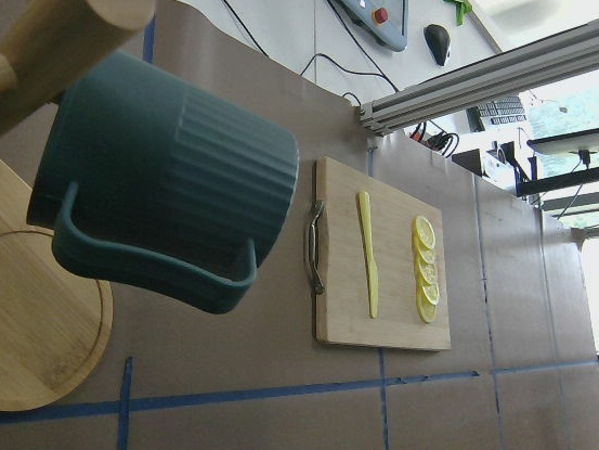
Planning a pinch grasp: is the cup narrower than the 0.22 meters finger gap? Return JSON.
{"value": true}
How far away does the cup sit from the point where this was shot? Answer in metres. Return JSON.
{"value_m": 0.191}
